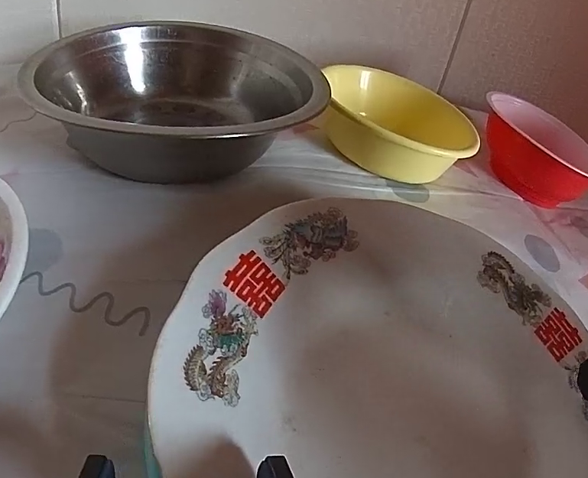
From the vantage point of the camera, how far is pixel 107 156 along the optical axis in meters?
0.22

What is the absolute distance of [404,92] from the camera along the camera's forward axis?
347mm

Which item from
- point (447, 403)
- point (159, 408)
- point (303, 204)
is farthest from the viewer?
point (303, 204)

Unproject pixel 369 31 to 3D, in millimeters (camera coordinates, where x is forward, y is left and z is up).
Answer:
(438, -84, 209)

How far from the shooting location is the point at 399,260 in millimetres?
203

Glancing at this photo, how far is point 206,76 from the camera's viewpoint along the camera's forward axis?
315 millimetres

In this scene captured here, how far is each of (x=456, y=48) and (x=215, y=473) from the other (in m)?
0.50

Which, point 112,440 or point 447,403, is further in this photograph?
point 447,403

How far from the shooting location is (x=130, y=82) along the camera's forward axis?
296mm

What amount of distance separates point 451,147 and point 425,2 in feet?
0.69

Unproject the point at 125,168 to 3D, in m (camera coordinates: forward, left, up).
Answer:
(0.231, 0.084, 0.039)

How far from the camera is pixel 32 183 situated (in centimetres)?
22.8

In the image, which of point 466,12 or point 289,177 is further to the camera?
point 466,12

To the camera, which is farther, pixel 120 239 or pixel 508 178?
pixel 508 178

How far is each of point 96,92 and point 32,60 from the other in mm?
51

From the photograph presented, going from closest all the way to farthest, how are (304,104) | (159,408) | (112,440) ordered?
1. (159,408)
2. (112,440)
3. (304,104)

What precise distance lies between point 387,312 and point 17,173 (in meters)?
0.21

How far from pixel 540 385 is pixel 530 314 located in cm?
3.3

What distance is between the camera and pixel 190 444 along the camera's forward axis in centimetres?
11.2

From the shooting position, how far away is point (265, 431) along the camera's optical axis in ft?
0.45

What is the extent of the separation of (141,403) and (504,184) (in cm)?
32.5

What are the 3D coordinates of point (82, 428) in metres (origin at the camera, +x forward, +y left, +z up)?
(0.139, 0.071, -0.064)

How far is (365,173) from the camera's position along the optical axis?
0.995 ft
